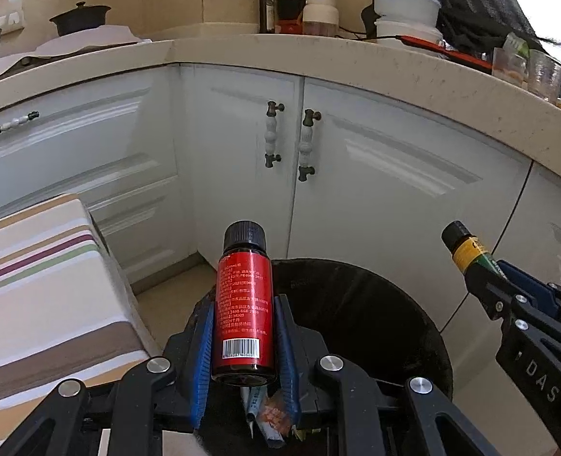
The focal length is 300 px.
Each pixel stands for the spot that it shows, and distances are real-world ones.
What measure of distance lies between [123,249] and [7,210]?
368 mm

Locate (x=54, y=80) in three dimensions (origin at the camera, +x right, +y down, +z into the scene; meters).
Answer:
(-0.451, -0.314, 0.422)

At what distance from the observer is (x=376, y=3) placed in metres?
0.564

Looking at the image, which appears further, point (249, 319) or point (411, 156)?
point (411, 156)

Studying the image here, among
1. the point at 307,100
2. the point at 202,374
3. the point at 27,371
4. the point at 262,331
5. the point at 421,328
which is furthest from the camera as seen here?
the point at 307,100

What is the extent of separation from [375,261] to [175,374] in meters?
0.421

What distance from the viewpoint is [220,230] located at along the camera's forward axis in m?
0.795

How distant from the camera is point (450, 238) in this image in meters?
0.174

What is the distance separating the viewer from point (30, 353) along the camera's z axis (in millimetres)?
140

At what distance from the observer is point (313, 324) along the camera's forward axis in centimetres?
36.7

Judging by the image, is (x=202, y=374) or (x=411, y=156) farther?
(x=411, y=156)

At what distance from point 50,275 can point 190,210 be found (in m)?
0.694

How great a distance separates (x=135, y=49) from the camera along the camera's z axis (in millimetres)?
518

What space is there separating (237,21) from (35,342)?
0.907m

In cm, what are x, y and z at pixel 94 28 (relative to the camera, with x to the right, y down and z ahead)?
(-52.0, -59.8, 59.3)

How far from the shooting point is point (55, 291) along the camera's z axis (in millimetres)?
190

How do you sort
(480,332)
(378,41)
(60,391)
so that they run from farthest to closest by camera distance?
1. (378,41)
2. (480,332)
3. (60,391)

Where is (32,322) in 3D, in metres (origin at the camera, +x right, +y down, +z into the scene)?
(-0.188, 0.073, 0.161)

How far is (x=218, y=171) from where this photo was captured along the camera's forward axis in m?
0.690

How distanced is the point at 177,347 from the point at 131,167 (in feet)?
2.350

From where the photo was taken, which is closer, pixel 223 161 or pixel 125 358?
pixel 125 358

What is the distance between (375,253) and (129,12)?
1219 millimetres

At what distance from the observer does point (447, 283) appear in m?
0.367
